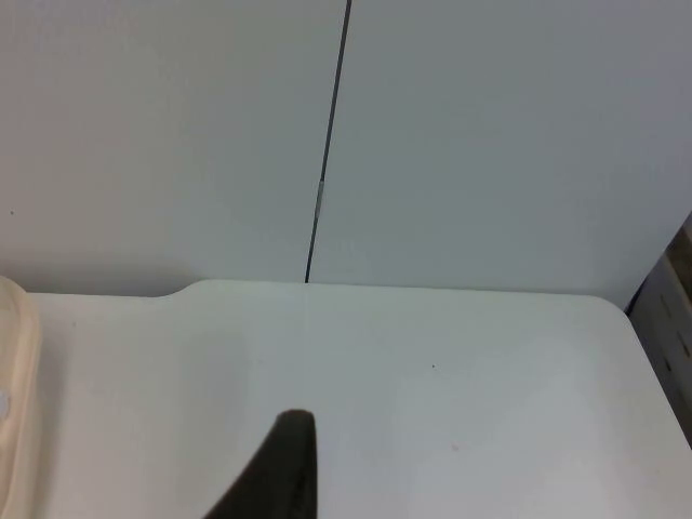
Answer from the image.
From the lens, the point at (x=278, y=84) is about fifty-six centimetres away.
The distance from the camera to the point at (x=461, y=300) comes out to seventy-six centimetres.
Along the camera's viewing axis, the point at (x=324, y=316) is seventy-one centimetres out.
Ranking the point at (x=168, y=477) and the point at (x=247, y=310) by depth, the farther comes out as the point at (x=247, y=310).
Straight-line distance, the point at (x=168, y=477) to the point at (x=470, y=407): twenty-nine centimetres.
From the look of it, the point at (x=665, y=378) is eighty centimetres from the camera.
